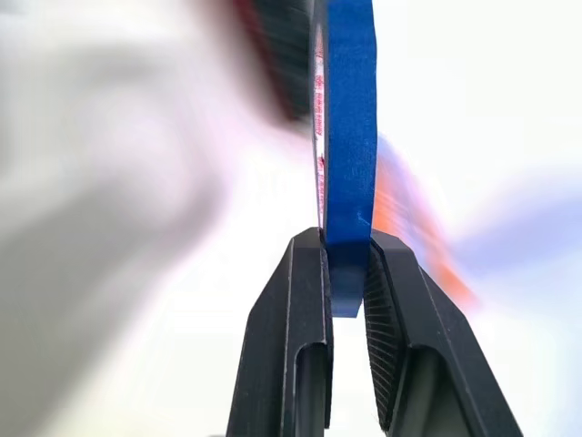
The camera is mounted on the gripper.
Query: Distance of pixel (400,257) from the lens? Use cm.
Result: 7.7 centimetres.
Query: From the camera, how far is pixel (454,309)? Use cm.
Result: 6.8 centimetres.
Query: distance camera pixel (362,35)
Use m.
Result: 0.076 metres.
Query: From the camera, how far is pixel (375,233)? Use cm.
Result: 9.0 centimetres.
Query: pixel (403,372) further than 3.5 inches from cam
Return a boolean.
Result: False
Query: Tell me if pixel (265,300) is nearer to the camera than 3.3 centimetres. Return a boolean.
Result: False
